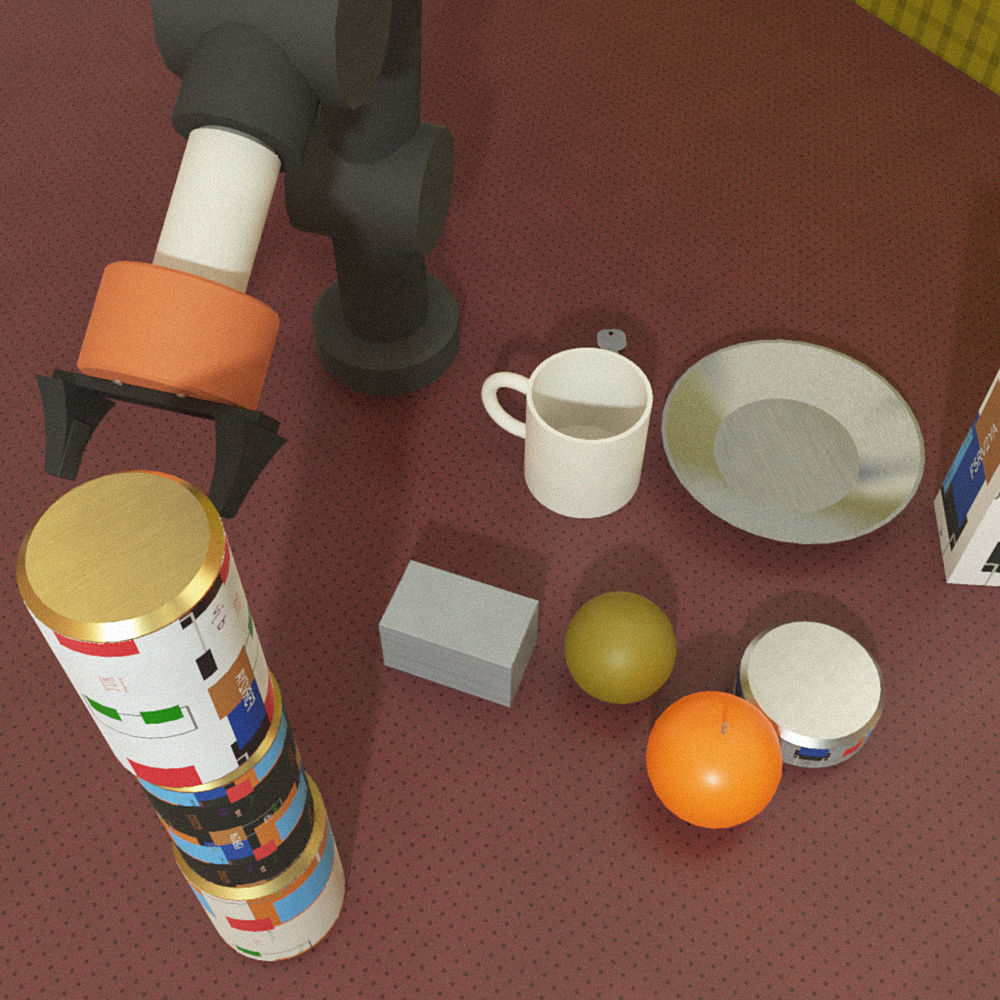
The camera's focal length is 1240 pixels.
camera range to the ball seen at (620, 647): 0.705m
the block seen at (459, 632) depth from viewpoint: 0.723m
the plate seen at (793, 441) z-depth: 0.868m
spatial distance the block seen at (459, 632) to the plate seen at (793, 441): 0.296m
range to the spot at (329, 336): 0.883m
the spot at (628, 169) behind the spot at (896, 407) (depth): 0.180m
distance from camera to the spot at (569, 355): 0.814m
